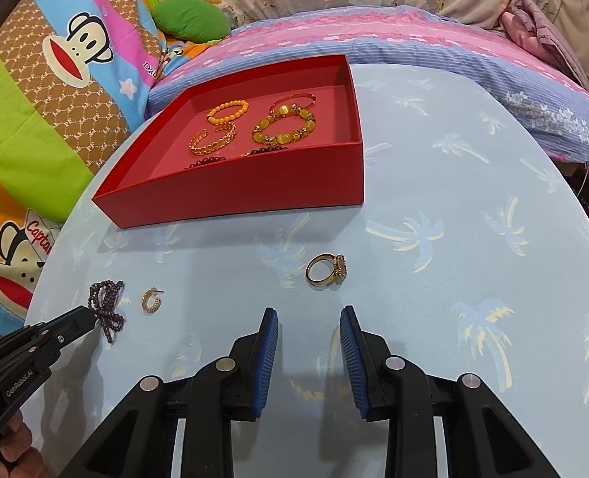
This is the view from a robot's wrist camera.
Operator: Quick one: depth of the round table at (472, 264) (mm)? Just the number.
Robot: 127
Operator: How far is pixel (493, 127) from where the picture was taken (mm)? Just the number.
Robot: 200
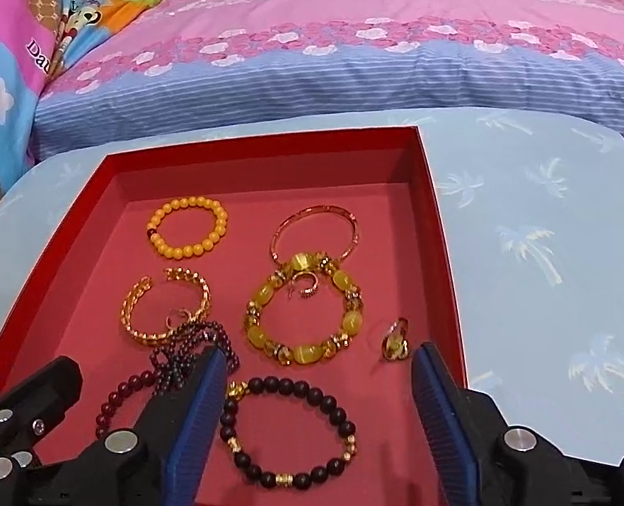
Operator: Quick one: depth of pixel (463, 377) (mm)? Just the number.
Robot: 155
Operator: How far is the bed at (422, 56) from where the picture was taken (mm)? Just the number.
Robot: 411
